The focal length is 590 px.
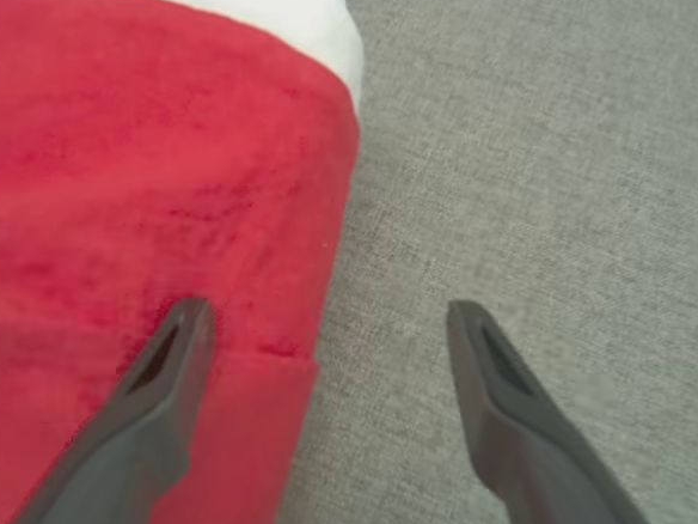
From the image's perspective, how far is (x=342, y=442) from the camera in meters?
0.132

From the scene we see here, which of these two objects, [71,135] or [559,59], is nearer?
[71,135]

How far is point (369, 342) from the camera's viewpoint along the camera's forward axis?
0.141 m

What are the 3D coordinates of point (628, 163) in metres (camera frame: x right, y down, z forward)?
(0.076, -0.027, 0.167)

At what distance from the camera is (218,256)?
0.105 meters

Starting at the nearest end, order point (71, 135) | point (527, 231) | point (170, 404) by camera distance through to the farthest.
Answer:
point (170, 404)
point (71, 135)
point (527, 231)

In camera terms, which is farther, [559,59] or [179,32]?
[559,59]

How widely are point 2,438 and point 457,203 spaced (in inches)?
4.56

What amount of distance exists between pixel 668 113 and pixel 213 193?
0.140 meters

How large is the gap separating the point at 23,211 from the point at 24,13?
4.0 cm

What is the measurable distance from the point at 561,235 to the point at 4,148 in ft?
0.423

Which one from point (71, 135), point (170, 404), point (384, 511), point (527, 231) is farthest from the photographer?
point (527, 231)

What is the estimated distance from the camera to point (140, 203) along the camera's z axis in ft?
0.332

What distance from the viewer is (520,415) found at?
0.082 metres

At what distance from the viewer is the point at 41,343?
0.311 feet

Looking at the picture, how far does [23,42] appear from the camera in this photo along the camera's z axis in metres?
0.106

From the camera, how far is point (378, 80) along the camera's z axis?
6.83 inches

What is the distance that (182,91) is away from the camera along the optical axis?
108 millimetres

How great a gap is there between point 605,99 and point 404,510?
0.419ft

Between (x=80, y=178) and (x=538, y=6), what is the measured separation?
0.155 metres

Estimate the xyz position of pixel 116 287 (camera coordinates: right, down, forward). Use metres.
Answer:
(-0.040, 0.004, 0.099)

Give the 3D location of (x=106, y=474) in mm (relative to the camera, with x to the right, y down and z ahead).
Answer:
(-29, 26, 70)
